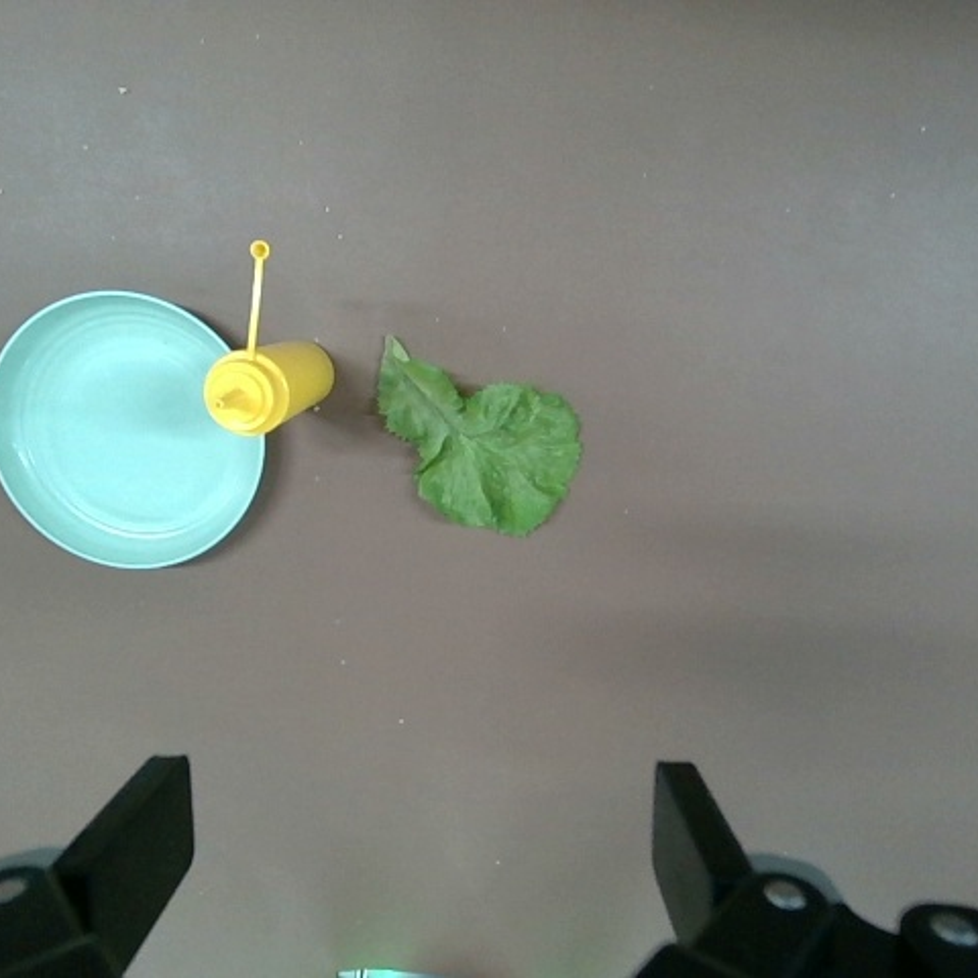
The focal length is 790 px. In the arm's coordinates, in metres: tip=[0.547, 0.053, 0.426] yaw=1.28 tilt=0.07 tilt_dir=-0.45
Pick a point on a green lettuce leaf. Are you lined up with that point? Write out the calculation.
Green lettuce leaf: at (502, 447)
Where the gripper would land: (468, 466)
Offset right in the image ≈ 0.025 m
Offset up in the image ≈ 0.014 m
Image right, in the arm's axes = (cos(yaw), sin(yaw)) = (cos(1.28), sin(1.28)) = (0.287, 0.958)
Image up, in the arm's axes = (-sin(yaw), cos(yaw)) = (-0.958, 0.287)
Move = offset right × image right + offset up × image up = 0.025 × (0.287, 0.958) + 0.014 × (-0.958, 0.287) = (-0.006, 0.028) m
Goal = tip + move = (0.547, 0.053) + (-0.006, 0.028) = (0.541, 0.081) m
Length of the move = √((-0.006)² + 0.028²) = 0.029 m
Lined up (within 0.02 m)? 0.029 ≥ 0.02, so no
